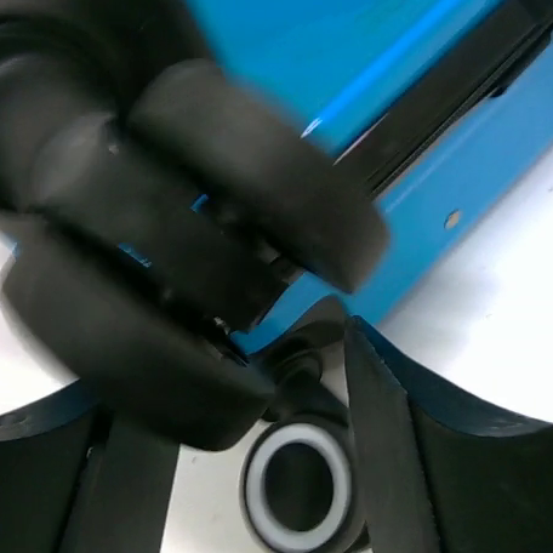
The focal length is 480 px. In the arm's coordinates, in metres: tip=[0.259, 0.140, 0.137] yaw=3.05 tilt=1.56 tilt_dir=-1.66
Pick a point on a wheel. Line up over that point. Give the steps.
Wheel: pixel (193, 109)
Spot straight below the gripper: (364, 444)
Offset right in the image ≈ 0.018 m (measured parallel to the ground, though from here the point appears left of the landing spot)
Offset up in the image ≈ 0.001 m
Image right, in the arm's axes = (cos(yaw), sin(yaw)) = (cos(3.05), sin(3.05)) = (-0.996, 0.091)
Image up, in the arm's axes = (-sin(yaw), cos(yaw)) = (-0.091, -0.996)
Move = offset right * image right + offset up * image up = 0.018 * (-0.996, 0.091) + 0.001 * (-0.091, -0.996) = (-0.018, 0.001) m
Target = tip + move = (0.259, 0.140) + (-0.018, 0.001) = (0.241, 0.141) m
Distance to move = sqrt((-0.018)^2 + 0.001^2) = 0.018 m
Lined up before moving (within 0.02 m)? 0.018 < 0.02, so yes
